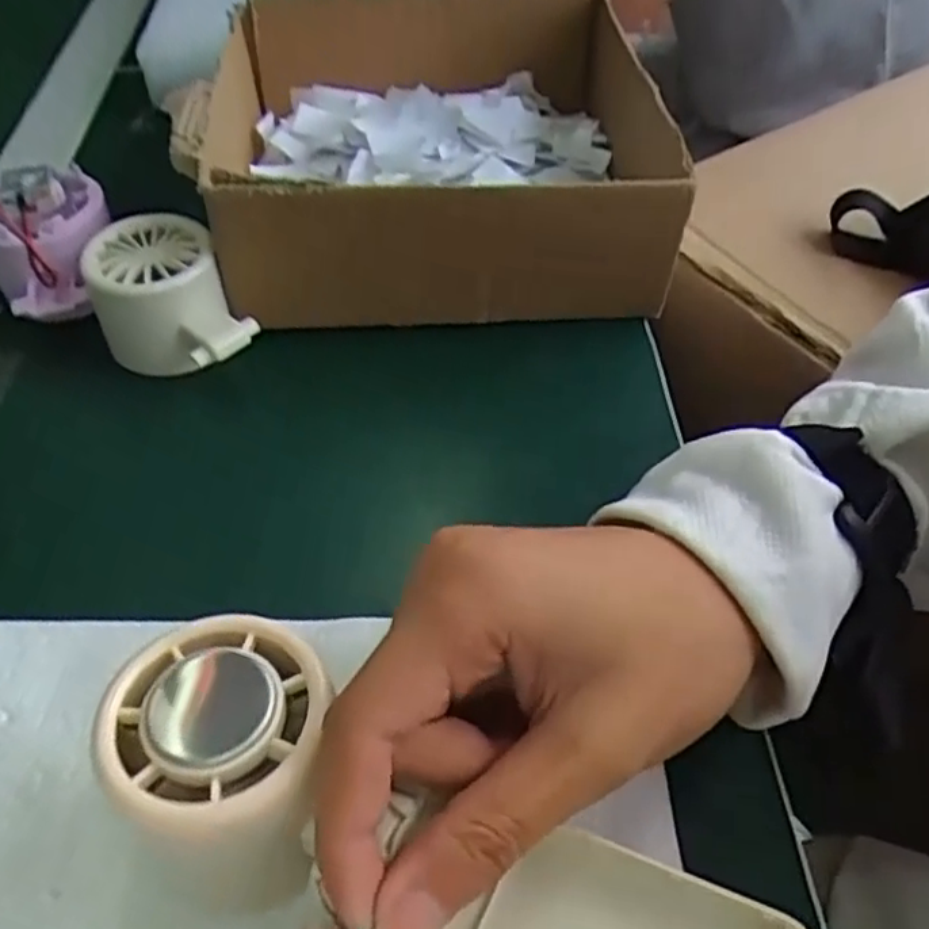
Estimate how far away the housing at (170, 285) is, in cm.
35.1
